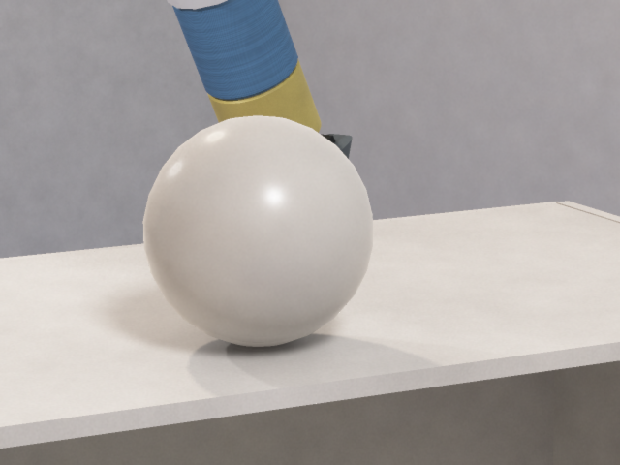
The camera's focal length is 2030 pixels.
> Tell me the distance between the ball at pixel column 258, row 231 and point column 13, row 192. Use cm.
about 351 centimetres
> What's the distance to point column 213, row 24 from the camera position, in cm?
about 129 centimetres
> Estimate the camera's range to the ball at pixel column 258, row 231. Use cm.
about 56 centimetres
